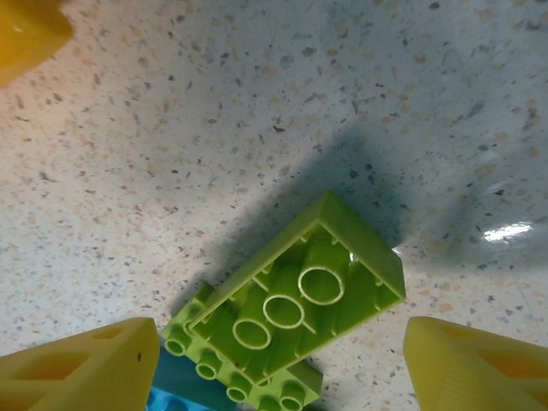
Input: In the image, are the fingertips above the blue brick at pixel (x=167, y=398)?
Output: yes
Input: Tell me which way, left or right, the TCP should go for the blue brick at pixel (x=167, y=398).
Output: left
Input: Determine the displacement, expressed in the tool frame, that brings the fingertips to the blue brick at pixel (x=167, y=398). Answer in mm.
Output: 48 to the left, 63 down and 23 forward
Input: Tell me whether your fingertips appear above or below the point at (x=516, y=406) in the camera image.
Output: above
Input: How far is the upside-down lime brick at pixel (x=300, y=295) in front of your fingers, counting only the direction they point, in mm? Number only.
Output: 9
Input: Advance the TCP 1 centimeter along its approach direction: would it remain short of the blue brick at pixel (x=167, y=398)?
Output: yes
